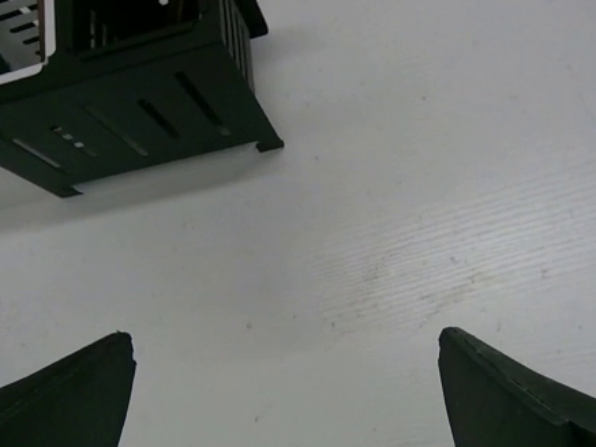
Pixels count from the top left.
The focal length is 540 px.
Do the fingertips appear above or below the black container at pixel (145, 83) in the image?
below
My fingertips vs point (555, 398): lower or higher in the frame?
higher
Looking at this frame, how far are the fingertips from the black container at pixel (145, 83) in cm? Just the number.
21.4
